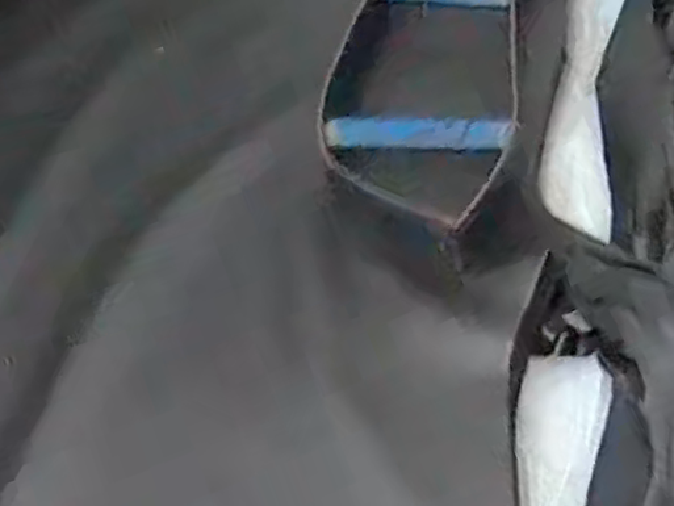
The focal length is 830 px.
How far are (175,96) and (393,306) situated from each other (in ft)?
0.99

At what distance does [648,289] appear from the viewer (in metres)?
0.35

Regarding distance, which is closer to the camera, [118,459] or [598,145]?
[118,459]

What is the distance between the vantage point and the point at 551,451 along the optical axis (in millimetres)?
362

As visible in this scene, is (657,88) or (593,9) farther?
(593,9)

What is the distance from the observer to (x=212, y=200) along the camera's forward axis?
443 millimetres

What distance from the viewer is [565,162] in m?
0.47

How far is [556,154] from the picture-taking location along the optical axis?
471 mm

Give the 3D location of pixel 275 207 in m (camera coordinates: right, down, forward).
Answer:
(-0.031, -0.024, 0.425)

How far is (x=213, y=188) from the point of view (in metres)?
0.46

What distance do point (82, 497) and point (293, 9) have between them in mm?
550

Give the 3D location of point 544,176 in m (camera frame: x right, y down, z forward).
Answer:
(0.118, -0.043, 0.461)

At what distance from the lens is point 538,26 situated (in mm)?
504

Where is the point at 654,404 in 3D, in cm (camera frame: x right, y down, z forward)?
(13.5, 6.4, 34.4)

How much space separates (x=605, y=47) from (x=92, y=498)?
0.40m

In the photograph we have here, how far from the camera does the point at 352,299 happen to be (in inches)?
15.36

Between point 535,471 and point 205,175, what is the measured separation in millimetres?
245

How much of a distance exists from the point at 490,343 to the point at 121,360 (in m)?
0.17

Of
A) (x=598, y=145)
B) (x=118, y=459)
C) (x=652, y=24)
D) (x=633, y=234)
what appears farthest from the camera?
(x=652, y=24)

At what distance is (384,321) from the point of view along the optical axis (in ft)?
1.26

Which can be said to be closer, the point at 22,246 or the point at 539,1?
the point at 22,246

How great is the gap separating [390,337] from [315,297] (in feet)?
0.13

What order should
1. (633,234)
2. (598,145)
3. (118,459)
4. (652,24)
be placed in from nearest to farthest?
(118,459)
(633,234)
(598,145)
(652,24)
